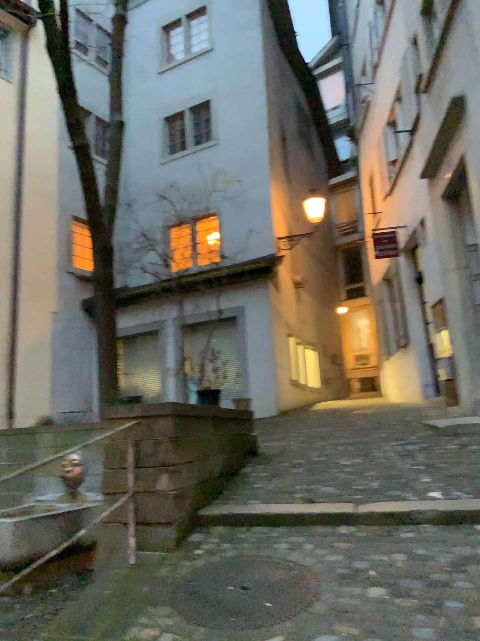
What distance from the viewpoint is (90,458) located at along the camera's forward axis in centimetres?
340

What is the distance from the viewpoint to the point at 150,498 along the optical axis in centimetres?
342

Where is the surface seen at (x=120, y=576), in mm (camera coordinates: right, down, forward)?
(-637, 1404, 2846)

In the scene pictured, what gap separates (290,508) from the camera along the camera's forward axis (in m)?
3.46

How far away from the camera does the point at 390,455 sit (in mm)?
4637

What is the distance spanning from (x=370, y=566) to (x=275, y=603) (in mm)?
577

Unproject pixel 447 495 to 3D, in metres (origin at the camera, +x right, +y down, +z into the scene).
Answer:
(1.35, 1.17, 3.43)

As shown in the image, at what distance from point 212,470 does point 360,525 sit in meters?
1.13

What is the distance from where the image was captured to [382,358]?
3.54 m

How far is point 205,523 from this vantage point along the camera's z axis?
3.47 m

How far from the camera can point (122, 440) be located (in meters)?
3.37

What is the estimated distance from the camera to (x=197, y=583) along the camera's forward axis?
2.69 meters

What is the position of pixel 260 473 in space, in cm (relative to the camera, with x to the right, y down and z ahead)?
(18, 133, 444)

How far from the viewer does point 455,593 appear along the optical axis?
2.41m
